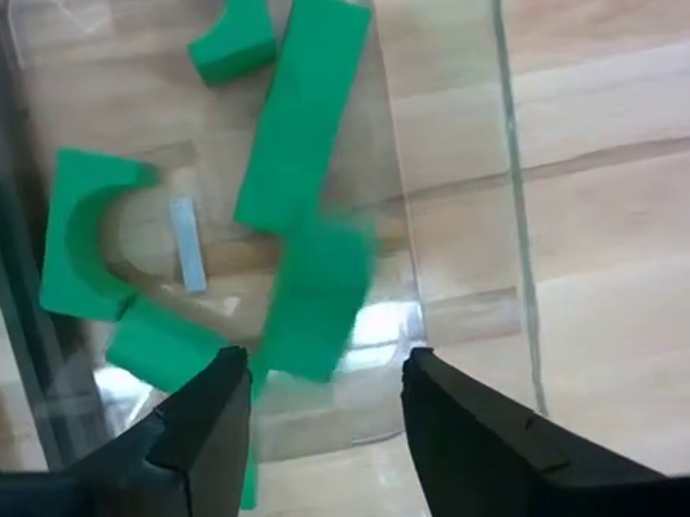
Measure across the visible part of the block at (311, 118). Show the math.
Physical size ≈ 2.9 cm
Opposite edges: (264, 105), (339, 126)
Size in pixels = √((339 − 264)² + (126 − 105)²) = 78 px
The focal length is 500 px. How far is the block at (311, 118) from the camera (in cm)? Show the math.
Depth = focal length × physical size / size in pixels = 500 × 2.9 / 78 = 18.6 cm
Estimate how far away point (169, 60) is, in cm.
20.2
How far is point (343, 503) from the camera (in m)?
0.238
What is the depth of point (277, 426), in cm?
23.0
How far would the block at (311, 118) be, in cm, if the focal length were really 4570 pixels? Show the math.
Depth = focal length × physical size / size in pixels = 4570 × 2.9 / 78 = 169.9 cm
